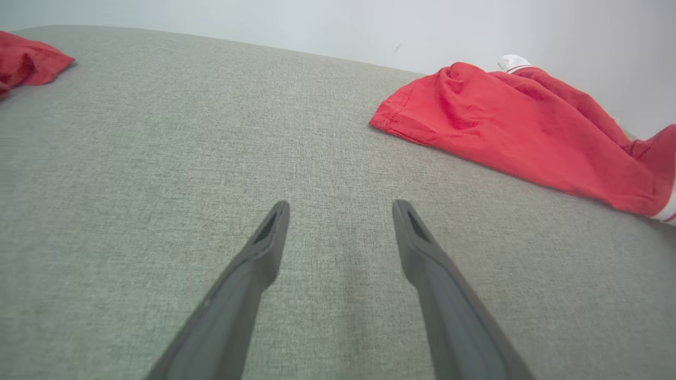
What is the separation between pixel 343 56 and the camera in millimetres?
542

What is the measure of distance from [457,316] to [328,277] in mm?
89

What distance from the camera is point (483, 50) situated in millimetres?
566

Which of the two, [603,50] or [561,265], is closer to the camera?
[561,265]

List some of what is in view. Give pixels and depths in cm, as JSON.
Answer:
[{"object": "garment", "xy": [517, 131], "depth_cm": 27.0}]

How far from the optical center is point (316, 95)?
0.838 ft

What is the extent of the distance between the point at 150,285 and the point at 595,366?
257 mm

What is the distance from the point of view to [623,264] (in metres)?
0.193

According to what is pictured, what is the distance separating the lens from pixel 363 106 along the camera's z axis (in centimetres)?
25.8

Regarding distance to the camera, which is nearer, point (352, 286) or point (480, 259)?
point (352, 286)

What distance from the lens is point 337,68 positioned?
32.3 centimetres

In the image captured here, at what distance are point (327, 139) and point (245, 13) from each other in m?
0.432

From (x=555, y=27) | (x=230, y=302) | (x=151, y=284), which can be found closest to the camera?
(x=230, y=302)

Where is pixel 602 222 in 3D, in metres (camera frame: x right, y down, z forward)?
(0.234, 0.019, 0.216)

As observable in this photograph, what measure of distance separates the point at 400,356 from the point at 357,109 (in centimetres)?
21.0

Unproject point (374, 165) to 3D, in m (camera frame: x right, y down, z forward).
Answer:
(0.028, -0.028, 0.201)

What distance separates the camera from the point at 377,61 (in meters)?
0.558

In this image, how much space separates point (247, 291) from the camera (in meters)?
0.072
